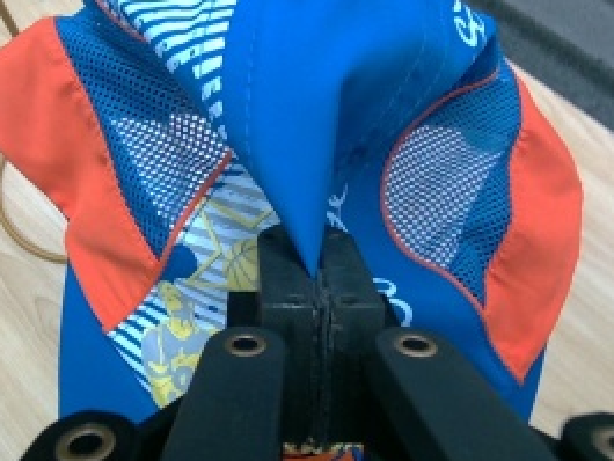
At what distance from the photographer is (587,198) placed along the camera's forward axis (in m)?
0.452

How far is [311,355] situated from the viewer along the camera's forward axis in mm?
81

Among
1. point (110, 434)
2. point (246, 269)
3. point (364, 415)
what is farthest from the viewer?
point (246, 269)

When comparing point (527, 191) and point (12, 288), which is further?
point (12, 288)

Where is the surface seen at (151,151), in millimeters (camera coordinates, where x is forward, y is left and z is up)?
(121, 38, 19)

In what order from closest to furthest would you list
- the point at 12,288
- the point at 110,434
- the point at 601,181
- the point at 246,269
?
the point at 110,434 < the point at 246,269 < the point at 12,288 < the point at 601,181

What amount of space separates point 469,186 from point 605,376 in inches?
13.04

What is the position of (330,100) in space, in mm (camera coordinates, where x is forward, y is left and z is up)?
(96, -4, 24)

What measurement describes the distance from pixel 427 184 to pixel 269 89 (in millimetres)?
54

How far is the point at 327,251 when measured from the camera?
0.098 m

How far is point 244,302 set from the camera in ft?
0.295

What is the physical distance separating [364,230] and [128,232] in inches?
2.36

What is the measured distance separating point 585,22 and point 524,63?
24.4cm

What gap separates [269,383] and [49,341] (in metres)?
0.342

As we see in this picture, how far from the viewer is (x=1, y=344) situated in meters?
0.340

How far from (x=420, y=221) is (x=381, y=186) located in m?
0.013

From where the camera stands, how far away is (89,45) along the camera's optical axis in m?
0.119

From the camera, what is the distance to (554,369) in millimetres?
384

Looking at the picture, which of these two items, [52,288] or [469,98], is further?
[52,288]

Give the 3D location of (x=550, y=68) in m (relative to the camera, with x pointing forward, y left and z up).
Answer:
(1.346, -0.617, 0.415)

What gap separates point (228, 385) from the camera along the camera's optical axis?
6.1cm

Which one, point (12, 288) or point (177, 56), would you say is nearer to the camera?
point (177, 56)

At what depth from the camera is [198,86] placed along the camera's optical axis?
0.095m
